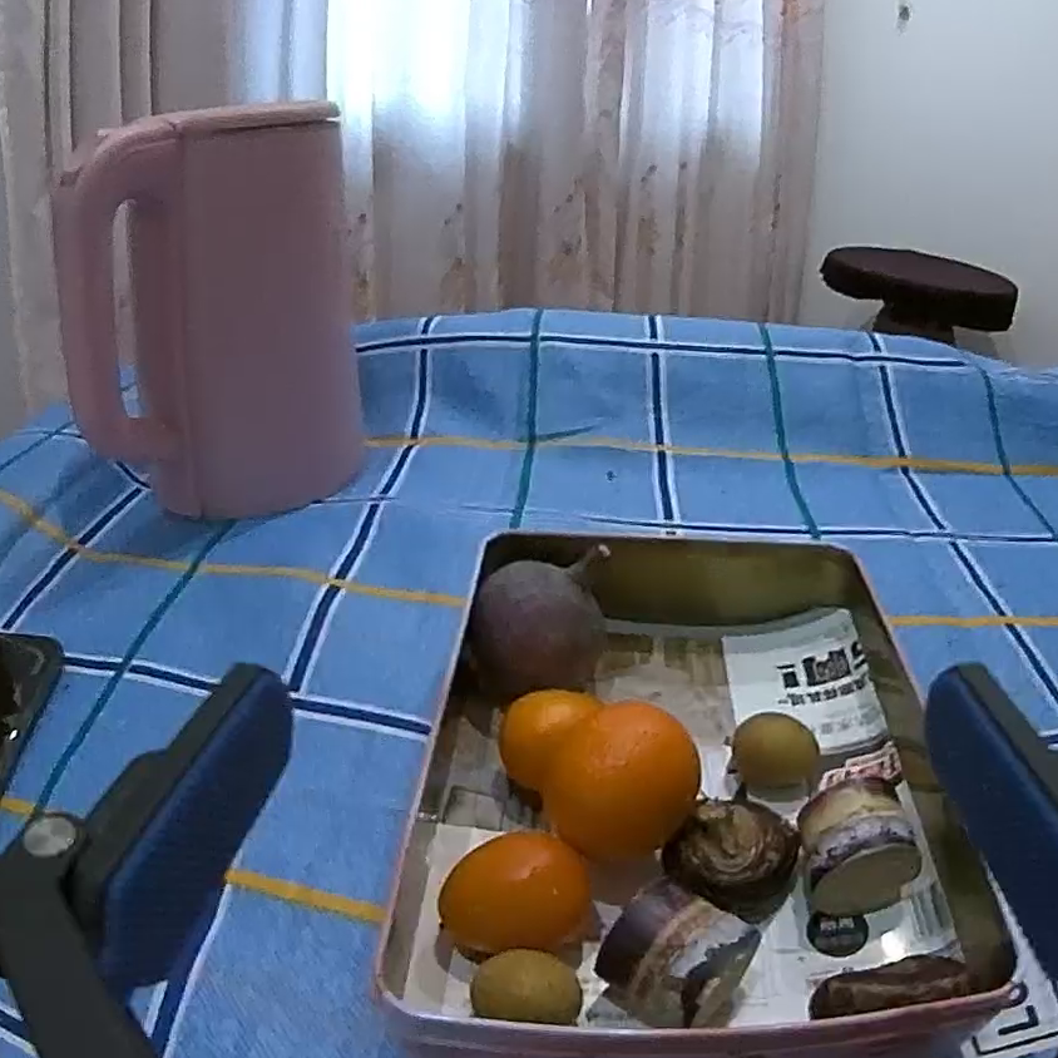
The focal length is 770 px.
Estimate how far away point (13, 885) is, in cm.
5.0
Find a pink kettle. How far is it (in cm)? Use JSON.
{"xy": [214, 311], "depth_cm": 34.0}
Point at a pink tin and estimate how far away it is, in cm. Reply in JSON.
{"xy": [703, 1057], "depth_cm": 12.5}
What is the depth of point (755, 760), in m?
0.234
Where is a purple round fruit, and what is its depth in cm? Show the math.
Position in the image: (534, 631)
Edges: (468, 625), (606, 627)
Apparent size = sqrt((606 - 468)^2 + (627 - 625)^2) = 138 px
True size ≈ 4.8 cm
Depth = focal length * true size / apparent size = 770 * 4.8 / 138 = 26.8 cm
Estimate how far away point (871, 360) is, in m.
0.497
